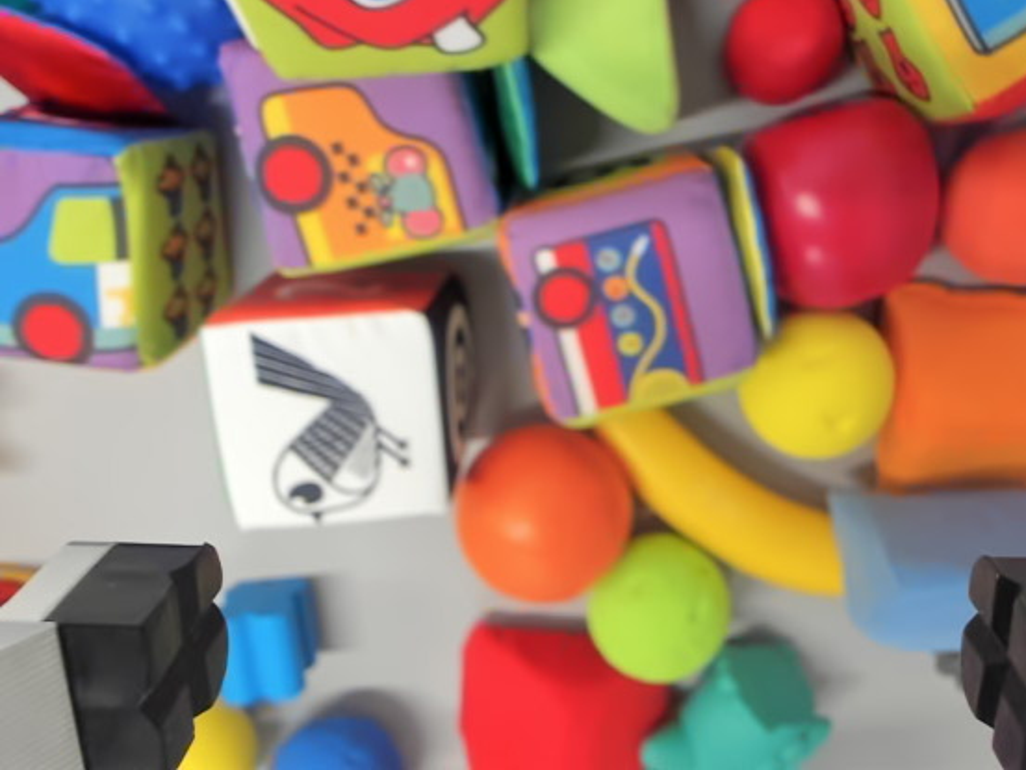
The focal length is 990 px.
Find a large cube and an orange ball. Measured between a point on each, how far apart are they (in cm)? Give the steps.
Large cube: pixel (114, 223), depth ≈ 31.7 cm
Orange ball: pixel (542, 505), depth ≈ 36.4 cm
Gap across the image ≈ 16.6 cm
Depth gap = 36.4 - 31.7 = 4.7 cm
Straight-line distance = √(gap across the image² + depth gap²) = √(16.6² + 4.7²) = 17.3 cm
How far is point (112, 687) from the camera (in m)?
0.097
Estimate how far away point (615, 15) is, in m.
0.305
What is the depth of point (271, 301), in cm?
34.7
